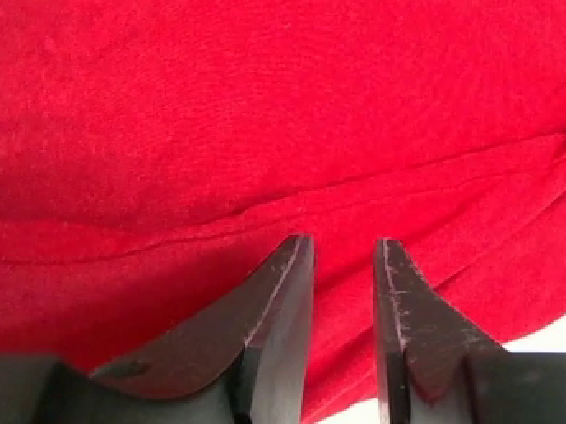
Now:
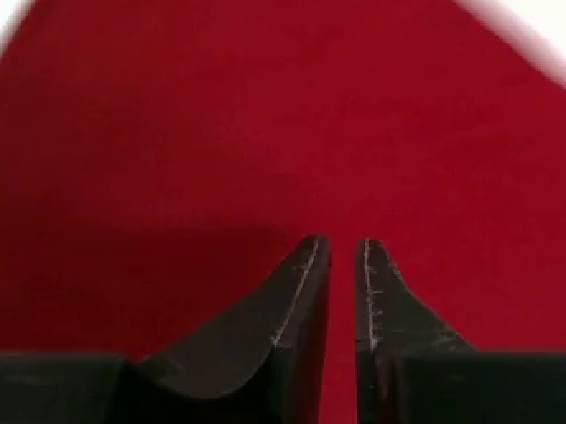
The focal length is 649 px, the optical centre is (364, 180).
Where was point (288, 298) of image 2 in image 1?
on the gripper
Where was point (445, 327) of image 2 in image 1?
on the gripper
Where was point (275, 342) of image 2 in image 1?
on the gripper
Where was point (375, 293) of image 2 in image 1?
on the gripper
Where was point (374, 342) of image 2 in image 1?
on the gripper
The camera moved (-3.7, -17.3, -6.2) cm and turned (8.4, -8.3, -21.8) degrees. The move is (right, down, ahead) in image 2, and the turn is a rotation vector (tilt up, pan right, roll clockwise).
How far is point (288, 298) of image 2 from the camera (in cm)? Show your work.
In image 1: it moves with the camera, so can't triangulate
Estimated depth ≈ 10.4 cm
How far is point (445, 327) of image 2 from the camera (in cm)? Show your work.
In image 1: it moves with the camera, so can't triangulate
Estimated depth ≈ 9.2 cm
